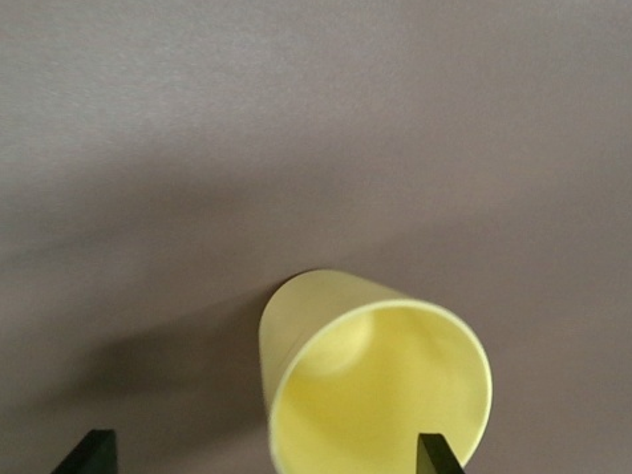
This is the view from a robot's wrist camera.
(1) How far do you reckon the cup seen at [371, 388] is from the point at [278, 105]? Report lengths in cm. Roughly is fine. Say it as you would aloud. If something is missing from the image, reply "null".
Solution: thirteen centimetres
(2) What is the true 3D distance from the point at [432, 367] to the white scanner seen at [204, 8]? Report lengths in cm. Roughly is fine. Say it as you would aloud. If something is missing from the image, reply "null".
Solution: null
